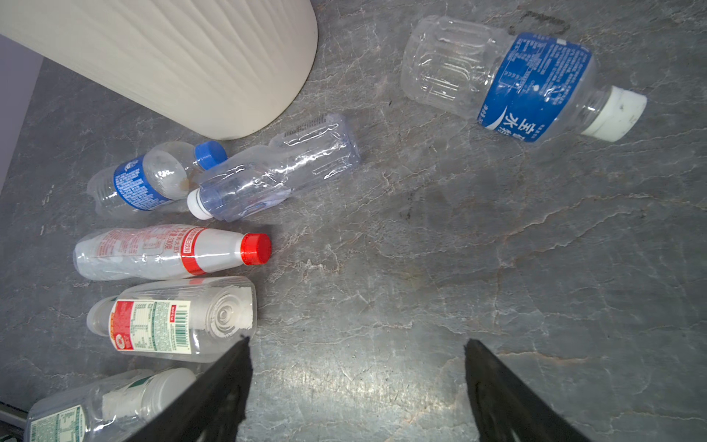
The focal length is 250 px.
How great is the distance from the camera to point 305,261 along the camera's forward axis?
25.4cm

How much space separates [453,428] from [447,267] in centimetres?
11.4

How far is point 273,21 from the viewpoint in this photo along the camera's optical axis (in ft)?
0.748

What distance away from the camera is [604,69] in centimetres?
20.9

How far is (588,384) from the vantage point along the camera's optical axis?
174 mm

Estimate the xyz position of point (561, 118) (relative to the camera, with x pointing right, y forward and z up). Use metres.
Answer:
(0.139, 0.168, 0.060)

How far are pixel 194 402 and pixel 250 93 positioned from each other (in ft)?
0.842

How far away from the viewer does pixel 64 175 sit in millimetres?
410

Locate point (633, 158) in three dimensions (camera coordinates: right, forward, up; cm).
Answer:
(21.3, 19.2, 4.0)

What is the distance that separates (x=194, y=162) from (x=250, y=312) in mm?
168

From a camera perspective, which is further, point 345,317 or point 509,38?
point 345,317

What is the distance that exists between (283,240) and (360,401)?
6.22 inches

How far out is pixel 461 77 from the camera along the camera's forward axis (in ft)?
0.619

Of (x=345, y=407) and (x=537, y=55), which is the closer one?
(x=537, y=55)

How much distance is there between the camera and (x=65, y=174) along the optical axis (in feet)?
1.350

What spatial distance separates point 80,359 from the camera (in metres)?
0.319

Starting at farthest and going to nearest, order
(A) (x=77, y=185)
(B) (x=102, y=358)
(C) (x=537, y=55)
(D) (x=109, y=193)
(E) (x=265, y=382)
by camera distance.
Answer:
(A) (x=77, y=185)
(B) (x=102, y=358)
(D) (x=109, y=193)
(E) (x=265, y=382)
(C) (x=537, y=55)

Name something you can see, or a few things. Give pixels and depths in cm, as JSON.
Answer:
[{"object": "blue-label bottle", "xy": [516, 80], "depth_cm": 17.0}]
